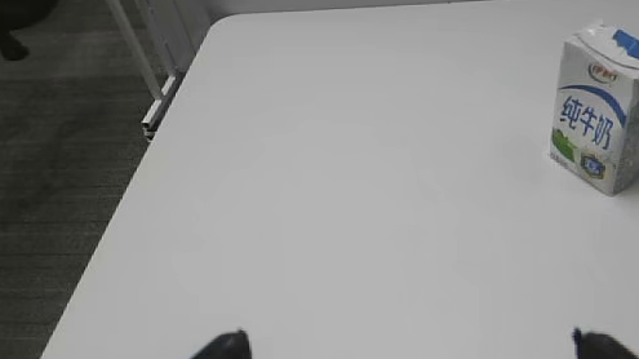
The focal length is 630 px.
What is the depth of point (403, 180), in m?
0.494
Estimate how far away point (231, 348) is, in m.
0.109
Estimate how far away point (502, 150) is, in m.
0.504
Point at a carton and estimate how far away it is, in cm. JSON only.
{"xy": [612, 83], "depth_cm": 40.2}
